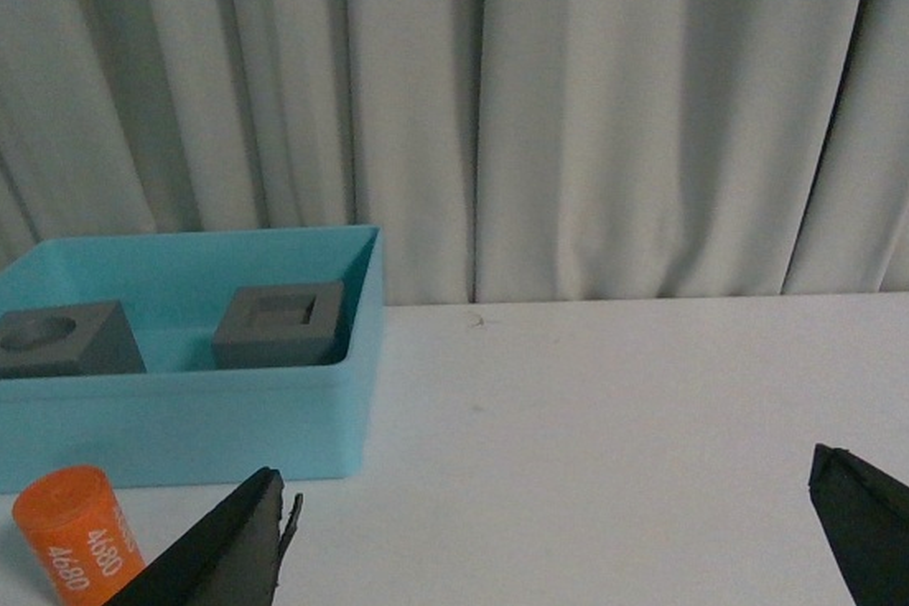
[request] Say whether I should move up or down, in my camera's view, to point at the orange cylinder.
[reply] down
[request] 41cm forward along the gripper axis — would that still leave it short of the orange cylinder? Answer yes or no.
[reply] No
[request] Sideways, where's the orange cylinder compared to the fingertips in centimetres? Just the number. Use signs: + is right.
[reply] -22.2
